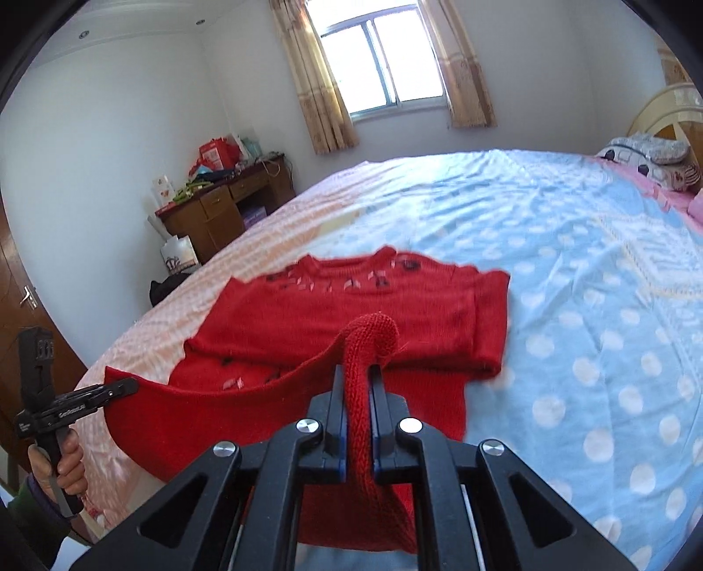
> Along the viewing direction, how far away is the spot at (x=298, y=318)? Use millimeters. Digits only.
325
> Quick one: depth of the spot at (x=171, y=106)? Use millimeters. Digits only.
1514
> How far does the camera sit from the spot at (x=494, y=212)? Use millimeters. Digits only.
463
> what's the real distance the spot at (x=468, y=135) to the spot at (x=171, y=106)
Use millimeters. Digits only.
2563
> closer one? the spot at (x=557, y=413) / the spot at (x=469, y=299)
spot at (x=557, y=413)
